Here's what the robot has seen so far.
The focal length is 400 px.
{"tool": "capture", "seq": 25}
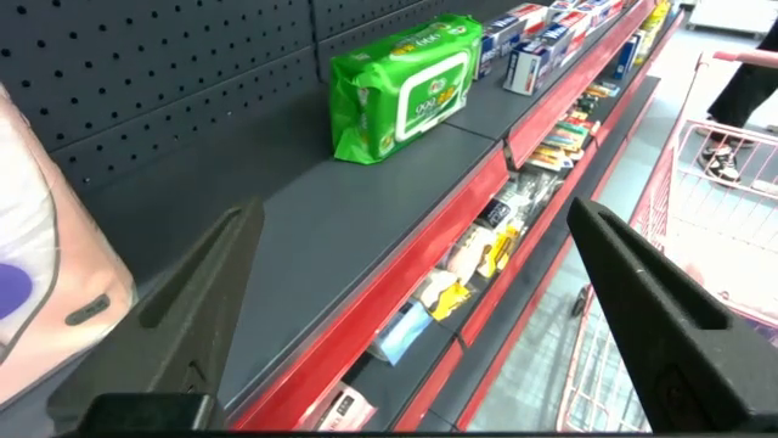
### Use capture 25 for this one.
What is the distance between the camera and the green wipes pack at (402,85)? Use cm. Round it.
39 cm

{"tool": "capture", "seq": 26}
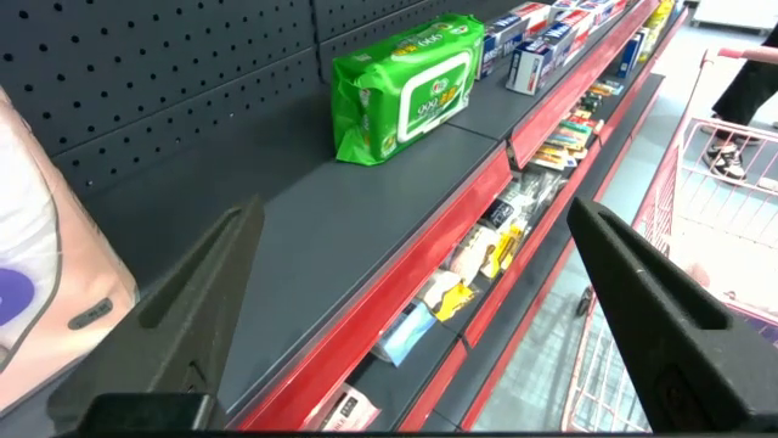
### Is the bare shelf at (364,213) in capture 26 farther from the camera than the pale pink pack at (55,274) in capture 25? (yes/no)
yes

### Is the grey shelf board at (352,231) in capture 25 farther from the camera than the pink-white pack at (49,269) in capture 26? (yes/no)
yes

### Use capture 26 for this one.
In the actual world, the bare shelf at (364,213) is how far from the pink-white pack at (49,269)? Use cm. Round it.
23 cm

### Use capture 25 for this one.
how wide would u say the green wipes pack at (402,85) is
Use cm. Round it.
11 cm

